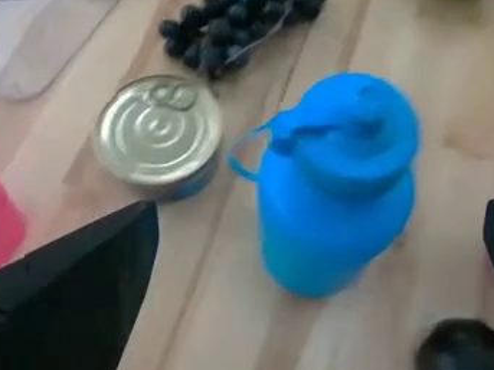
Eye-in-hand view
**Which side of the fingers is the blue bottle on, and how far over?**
right: 0.9 cm

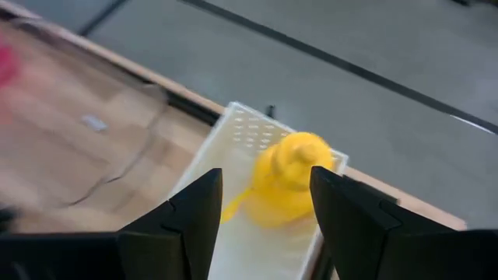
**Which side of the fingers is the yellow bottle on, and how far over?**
right: 1.6 cm

